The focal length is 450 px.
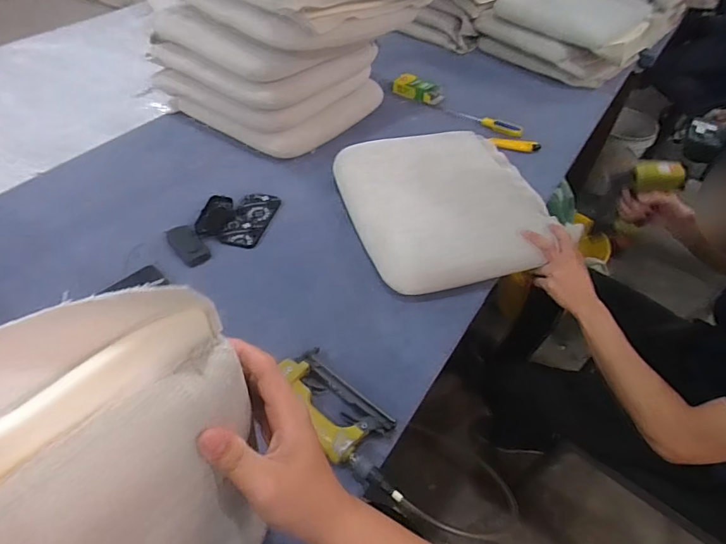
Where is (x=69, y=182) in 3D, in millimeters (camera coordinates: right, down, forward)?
(-703, -215, 1088)

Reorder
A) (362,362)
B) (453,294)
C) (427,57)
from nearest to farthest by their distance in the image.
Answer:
1. (362,362)
2. (453,294)
3. (427,57)

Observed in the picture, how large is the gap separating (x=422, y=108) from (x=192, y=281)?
0.94 meters

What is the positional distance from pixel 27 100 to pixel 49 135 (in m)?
0.32

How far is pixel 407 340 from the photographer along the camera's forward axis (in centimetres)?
80.1

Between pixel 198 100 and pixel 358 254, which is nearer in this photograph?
pixel 358 254

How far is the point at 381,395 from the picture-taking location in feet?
2.39

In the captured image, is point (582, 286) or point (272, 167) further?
point (272, 167)

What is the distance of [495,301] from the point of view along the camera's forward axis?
1537mm

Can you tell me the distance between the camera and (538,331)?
1.45 meters

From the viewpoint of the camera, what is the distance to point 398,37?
5.673 ft

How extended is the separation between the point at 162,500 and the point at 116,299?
13.1cm

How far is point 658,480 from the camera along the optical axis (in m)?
0.96

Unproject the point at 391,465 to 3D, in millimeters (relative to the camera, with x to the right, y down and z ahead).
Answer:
(92, 621, 1453)

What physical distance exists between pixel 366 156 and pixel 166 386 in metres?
0.86

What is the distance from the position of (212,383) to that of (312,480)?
0.11m

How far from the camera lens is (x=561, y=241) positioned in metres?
0.90

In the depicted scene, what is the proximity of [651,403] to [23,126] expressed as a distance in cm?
206.9

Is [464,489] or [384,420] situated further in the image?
[464,489]

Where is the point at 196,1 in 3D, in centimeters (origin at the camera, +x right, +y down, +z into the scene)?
(-40.3, -65.6, 110.1)

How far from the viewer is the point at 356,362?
0.77 metres

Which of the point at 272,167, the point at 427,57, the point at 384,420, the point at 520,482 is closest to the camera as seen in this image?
the point at 384,420

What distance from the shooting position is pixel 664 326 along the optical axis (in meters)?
0.90
